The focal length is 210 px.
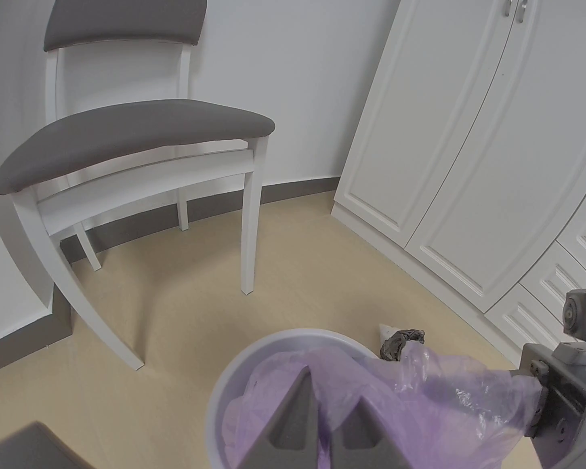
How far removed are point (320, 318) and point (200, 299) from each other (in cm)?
33.2

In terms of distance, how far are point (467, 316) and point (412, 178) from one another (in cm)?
57.1

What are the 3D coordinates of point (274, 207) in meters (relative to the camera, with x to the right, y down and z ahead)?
(-0.086, -0.128, 0.993)

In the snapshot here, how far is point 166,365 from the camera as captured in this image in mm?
368

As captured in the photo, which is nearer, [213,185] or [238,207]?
[213,185]

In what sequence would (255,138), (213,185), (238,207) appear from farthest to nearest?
(238,207), (213,185), (255,138)

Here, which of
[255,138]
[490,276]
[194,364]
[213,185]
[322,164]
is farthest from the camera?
[322,164]

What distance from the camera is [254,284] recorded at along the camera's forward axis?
1.974ft

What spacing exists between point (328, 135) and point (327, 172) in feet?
0.74

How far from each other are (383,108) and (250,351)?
84.4cm

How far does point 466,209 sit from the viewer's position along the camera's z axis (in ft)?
1.76

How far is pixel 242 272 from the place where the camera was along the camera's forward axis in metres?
0.53

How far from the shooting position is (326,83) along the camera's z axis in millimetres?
801

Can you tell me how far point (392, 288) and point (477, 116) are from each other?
0.64 meters

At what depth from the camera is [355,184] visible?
2.831 ft

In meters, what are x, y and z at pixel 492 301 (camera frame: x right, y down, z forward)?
(0.688, 0.217, 0.499)

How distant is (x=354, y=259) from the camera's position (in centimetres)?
78.1

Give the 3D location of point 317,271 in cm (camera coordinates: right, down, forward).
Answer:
(8.2, 12.4, 69.4)

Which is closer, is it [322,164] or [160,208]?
[160,208]

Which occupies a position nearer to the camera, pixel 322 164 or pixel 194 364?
pixel 194 364

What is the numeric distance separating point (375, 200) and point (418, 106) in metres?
0.39

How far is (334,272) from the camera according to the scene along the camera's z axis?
0.70m

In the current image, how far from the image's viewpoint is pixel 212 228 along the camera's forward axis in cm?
77.9
